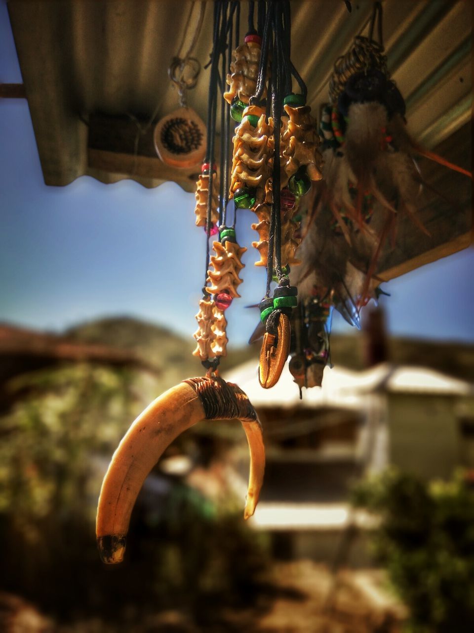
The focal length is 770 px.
Please check if the oval wooden pendant at pixel column 180, row 138's width goes beyond 3 cm. Answer in JSON.
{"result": true}
How much jaw opening does the vertebrae bone bead at pixel column 252, row 154 require? Answer in cm. Answer in JSON.
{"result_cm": 2.4}
Estimate the curved ivory tusk pendant at pixel column 158, row 440's real width, not how big it looks in the image. Answer in cm. Answer in JSON.
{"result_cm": 8.9}
Depth estimate for the wooden disc pendant at pixel column 274, row 353, please. Answer in cm. Answer in JSON.
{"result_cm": 45.6}
Check the length of the vertebrae bone bead at pixel column 252, row 154. Answer in cm. Answer in JSON.
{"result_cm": 5.8}
Can you estimate how long the wooden disc pendant at pixel column 274, row 353 is? Answer in cm. Answer in JSON.
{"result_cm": 4.5}
Order the oval wooden pendant at pixel column 180, row 138 and the vertebrae bone bead at pixel column 252, row 154 by distance to the camera: which is closest? Answer in JSON.
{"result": "vertebrae bone bead"}
